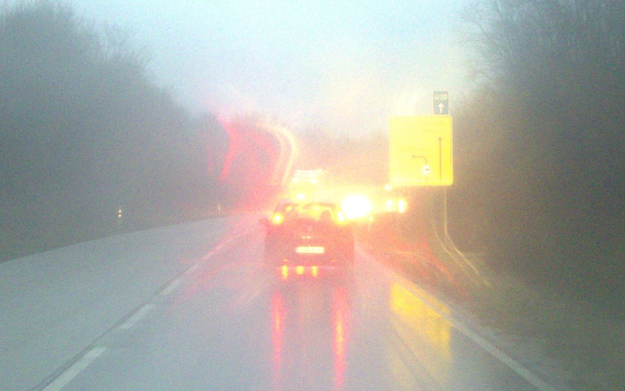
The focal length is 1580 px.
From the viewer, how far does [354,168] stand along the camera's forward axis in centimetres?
5787

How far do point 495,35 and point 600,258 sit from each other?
2579 cm

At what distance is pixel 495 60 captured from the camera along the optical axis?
57.3 metres

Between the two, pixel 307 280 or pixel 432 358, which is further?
pixel 432 358

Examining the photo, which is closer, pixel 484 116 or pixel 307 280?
pixel 307 280

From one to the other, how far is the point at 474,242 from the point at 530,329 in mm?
39680

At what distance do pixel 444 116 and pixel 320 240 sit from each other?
30.1 metres

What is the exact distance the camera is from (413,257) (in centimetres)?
5772

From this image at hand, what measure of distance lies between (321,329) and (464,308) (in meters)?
29.9

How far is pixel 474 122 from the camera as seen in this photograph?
189ft

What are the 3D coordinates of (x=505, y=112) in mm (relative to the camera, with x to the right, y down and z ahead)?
(6992, -2993, 57376)

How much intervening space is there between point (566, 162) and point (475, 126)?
3.51 meters

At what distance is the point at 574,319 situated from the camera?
19.8m

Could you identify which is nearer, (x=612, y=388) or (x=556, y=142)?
(x=612, y=388)

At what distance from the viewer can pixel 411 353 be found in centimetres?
5759

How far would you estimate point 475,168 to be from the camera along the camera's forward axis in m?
57.5

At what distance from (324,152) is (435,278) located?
240 inches

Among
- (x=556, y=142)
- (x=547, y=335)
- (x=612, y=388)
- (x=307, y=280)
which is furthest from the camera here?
(x=556, y=142)

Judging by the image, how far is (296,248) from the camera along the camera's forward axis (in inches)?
1107

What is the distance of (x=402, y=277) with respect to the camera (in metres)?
57.7

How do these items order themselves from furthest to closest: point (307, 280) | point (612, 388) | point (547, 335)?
point (307, 280), point (547, 335), point (612, 388)

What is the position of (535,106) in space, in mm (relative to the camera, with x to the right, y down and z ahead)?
(8061, -3178, 57209)

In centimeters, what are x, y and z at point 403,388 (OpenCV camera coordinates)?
(330, 696, 5747)
